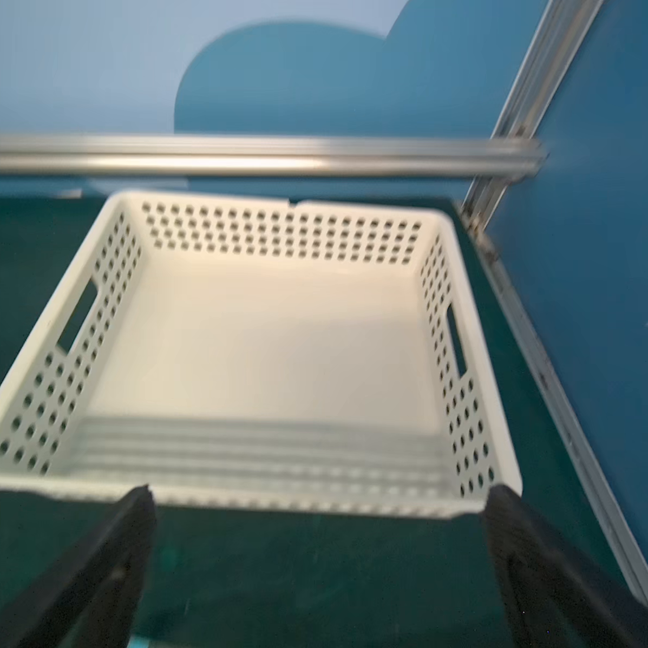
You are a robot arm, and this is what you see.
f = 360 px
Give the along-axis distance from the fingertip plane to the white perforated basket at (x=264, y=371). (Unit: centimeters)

The white perforated basket at (x=264, y=371): 22.2cm.

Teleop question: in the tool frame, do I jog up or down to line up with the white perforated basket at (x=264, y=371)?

Go down.

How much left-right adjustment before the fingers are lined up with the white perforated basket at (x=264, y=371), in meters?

Just about 0.049m left.

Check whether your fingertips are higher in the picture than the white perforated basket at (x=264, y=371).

No.

